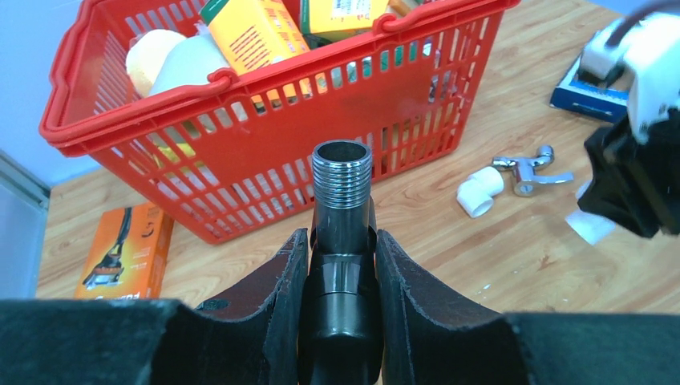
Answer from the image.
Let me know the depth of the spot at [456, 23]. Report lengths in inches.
12.4 inches
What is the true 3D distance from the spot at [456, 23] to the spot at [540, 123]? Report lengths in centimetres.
28.8 centimetres
